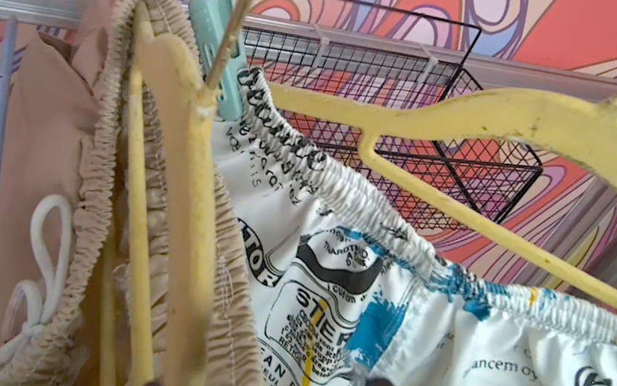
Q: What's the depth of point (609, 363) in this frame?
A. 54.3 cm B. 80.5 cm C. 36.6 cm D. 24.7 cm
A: D
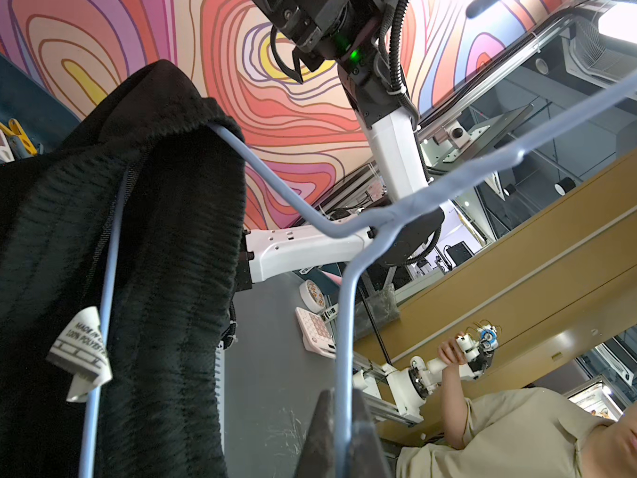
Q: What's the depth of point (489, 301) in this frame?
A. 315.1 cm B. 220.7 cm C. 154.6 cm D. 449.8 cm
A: B
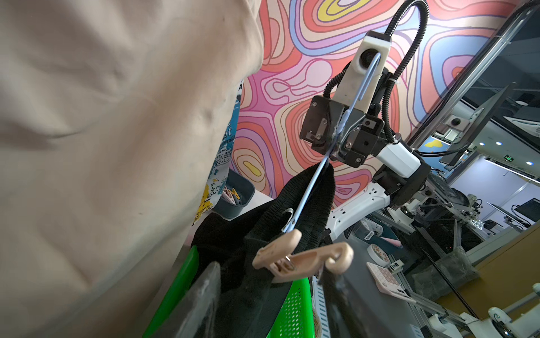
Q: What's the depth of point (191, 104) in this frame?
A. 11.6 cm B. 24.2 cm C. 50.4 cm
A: A
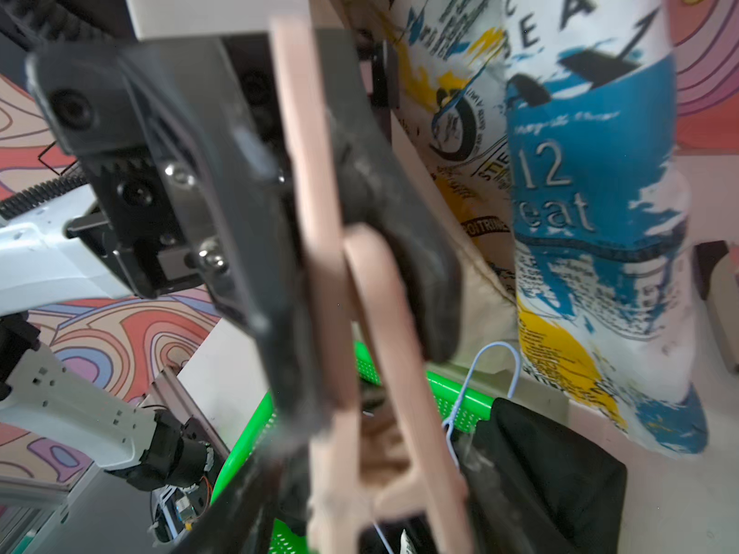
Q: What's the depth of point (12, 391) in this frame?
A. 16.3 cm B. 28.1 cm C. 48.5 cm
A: B
